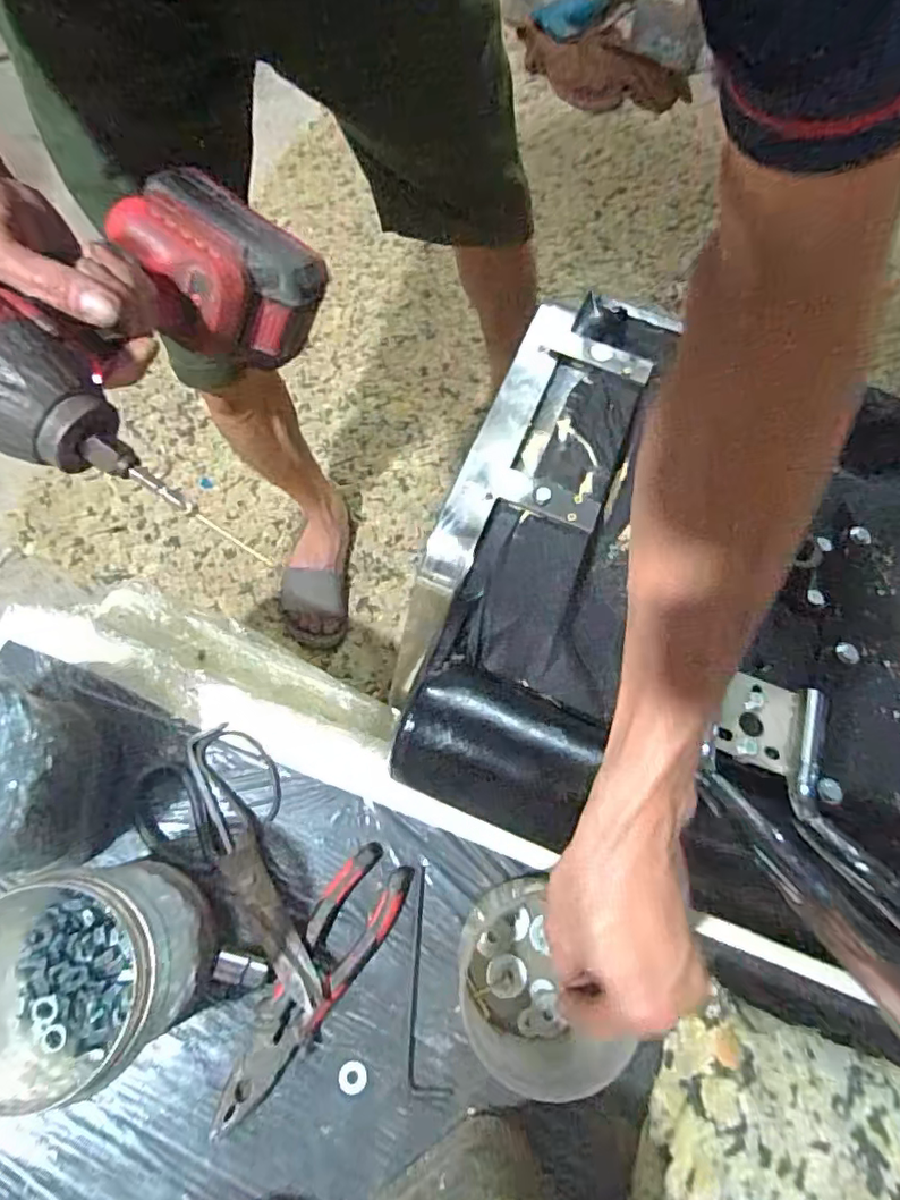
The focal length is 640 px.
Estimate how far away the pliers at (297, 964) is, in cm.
46.4
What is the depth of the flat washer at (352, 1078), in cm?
45.5
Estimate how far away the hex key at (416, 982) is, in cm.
48.1
